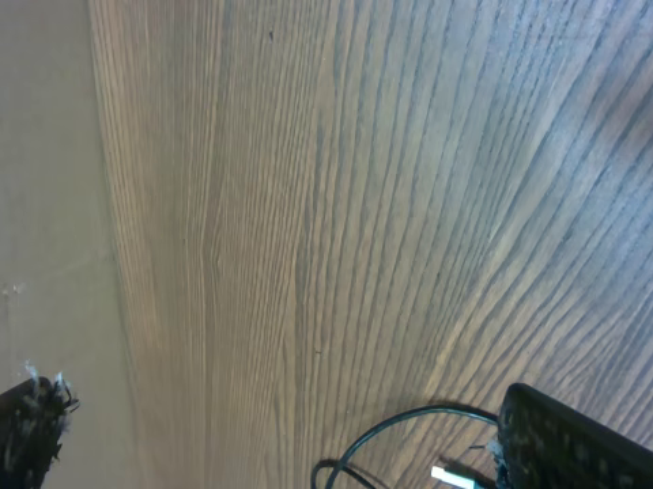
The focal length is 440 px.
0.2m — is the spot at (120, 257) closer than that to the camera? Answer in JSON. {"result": false}
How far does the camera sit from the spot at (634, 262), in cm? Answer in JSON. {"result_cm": 21.4}
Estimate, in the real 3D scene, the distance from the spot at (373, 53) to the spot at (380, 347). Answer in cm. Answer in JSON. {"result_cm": 19.4}
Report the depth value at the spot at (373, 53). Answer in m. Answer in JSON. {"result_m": 0.243}
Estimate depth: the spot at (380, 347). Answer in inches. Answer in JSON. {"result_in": 12.6}
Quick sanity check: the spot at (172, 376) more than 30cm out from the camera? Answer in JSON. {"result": true}
